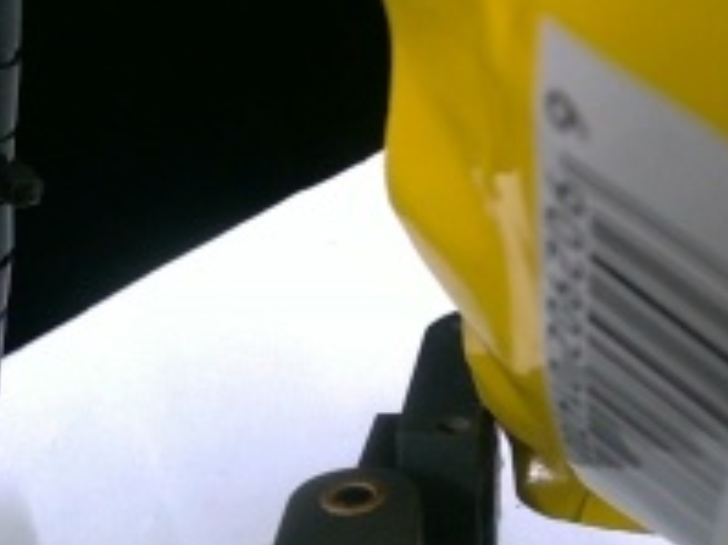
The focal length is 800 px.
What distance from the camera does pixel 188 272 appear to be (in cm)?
40.1

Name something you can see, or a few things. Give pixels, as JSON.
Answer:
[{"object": "white barcode label", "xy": [667, 349]}]

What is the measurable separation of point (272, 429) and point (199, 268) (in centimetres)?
12.3

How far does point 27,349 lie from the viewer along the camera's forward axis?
0.399m

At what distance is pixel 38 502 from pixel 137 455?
0.040 meters

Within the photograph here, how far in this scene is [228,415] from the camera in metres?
0.316

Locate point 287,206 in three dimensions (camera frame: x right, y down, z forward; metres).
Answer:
(-0.036, -0.032, 0.415)

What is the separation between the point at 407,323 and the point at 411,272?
0.031 m

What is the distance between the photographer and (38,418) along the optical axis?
1.177 feet

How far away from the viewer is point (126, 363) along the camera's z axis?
0.365m

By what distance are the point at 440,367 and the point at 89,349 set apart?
0.314m

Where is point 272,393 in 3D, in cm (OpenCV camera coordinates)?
(-3.4, 4.7, 31.5)

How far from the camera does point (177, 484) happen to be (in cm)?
29.8

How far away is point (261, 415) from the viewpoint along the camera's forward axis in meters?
0.309

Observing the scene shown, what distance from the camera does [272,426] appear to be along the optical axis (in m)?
0.302
